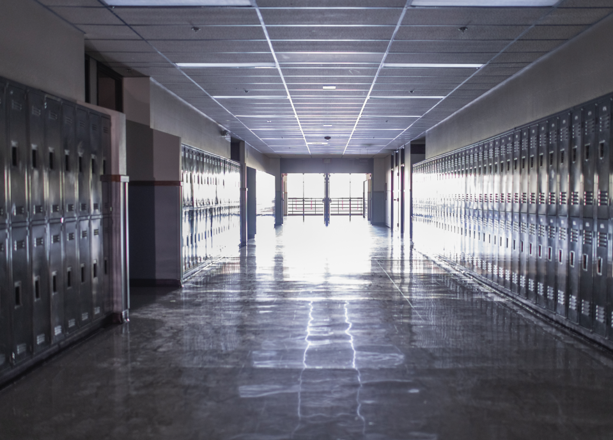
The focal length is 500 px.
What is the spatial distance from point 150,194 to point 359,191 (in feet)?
73.9

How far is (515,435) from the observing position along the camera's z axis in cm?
276

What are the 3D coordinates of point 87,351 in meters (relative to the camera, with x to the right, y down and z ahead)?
(-1.92, 1.15, 4.35)

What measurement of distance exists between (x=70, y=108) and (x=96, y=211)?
3.50 feet

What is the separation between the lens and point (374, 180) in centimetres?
2194

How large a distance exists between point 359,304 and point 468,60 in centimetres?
328

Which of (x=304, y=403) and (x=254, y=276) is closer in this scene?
(x=304, y=403)

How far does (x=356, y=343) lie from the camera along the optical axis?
14.8 ft

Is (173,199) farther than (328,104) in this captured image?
No

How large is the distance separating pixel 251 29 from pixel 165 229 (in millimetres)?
3566

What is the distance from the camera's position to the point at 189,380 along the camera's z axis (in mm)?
3623

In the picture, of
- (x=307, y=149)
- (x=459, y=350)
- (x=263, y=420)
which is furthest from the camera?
(x=307, y=149)

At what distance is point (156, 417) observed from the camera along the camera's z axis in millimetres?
3012

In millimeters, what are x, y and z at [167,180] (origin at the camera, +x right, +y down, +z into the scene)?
(-2072, -597, 7398)

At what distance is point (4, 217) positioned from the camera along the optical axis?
352 cm

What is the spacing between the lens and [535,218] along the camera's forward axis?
5.83 metres

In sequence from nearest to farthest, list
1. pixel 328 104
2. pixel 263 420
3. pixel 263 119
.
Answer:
pixel 263 420, pixel 328 104, pixel 263 119

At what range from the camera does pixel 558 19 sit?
4.66 meters

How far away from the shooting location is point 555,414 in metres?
3.03

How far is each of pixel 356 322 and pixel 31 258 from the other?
313 cm

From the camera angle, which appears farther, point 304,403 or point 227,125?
point 227,125

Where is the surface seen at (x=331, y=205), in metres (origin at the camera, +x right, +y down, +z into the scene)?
(1.55, -0.89, 30.72)

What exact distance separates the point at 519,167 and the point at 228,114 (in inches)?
234
